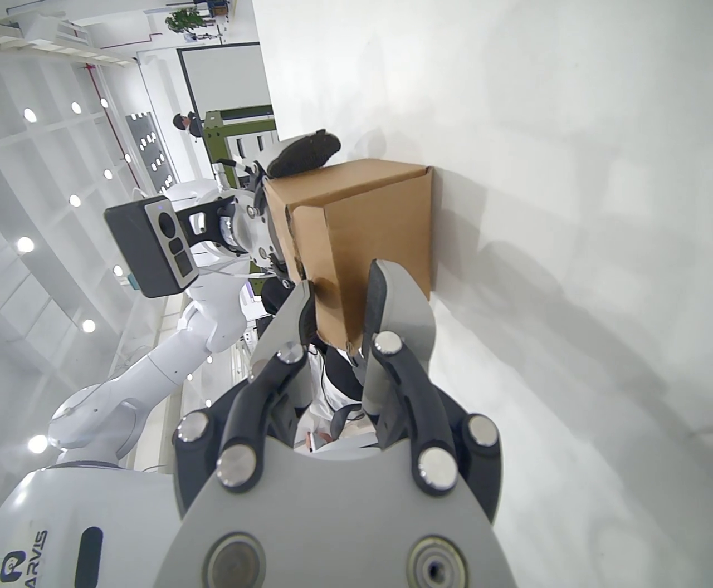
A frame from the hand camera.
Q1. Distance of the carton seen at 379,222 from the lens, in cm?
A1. Looks like 12.6 cm.

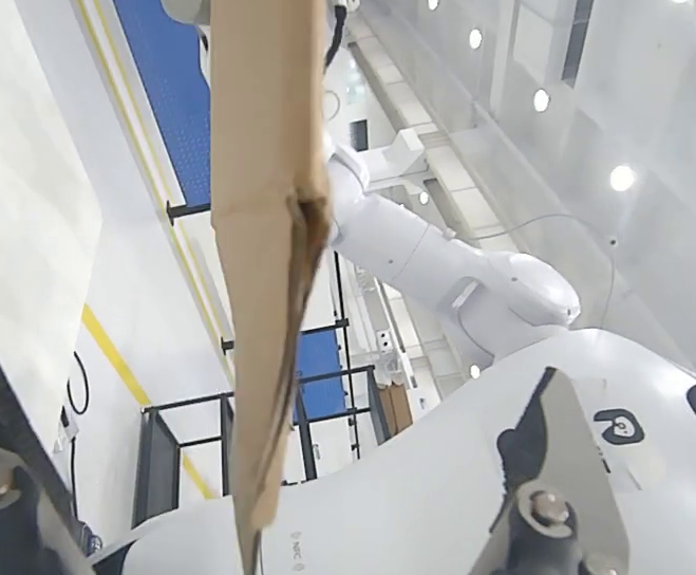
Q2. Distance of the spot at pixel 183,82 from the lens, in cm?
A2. Looks like 300.0 cm.

